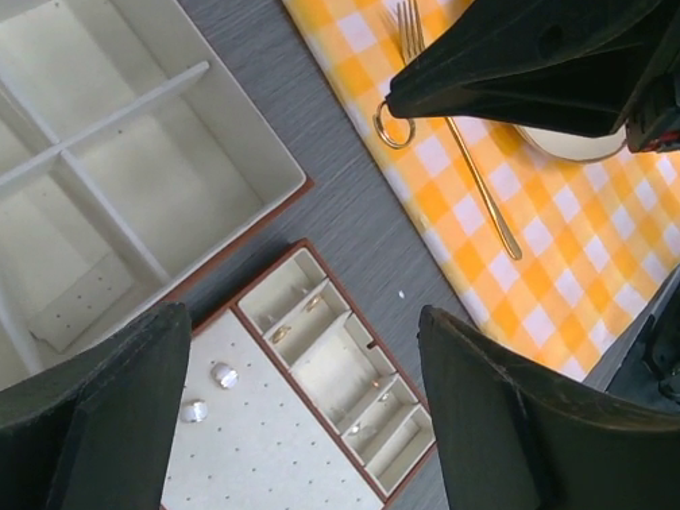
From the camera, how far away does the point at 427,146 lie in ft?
1.29

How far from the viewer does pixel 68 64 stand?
278 mm

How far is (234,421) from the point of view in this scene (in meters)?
0.28

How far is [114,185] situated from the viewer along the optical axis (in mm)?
281

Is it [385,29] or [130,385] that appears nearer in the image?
[130,385]

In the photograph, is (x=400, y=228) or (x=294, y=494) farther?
(x=400, y=228)

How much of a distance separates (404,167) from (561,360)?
0.655 feet

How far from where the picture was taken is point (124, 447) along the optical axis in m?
0.10

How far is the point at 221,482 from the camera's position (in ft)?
0.88

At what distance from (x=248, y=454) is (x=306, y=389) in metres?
0.06

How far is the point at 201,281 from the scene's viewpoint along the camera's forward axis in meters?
0.30

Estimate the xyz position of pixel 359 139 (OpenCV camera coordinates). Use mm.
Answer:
(13, -81, 370)

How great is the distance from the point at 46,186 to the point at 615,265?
1.481ft

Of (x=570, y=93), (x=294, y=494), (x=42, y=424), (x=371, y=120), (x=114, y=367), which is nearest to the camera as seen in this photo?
(x=42, y=424)

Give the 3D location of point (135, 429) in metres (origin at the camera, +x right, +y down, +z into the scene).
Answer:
(-0.041, 0.035, 0.104)

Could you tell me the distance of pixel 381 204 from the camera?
0.37 meters

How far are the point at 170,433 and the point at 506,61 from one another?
13.6cm

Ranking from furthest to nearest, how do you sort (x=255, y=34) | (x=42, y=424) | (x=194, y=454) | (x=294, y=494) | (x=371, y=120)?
(x=371, y=120) → (x=255, y=34) → (x=294, y=494) → (x=194, y=454) → (x=42, y=424)

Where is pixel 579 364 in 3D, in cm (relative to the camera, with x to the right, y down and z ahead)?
(19.2, 8.8, 43.3)

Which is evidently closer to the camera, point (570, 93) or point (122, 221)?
point (570, 93)

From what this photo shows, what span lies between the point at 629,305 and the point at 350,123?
303 millimetres

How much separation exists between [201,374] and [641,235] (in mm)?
429

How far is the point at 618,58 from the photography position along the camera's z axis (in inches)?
6.27
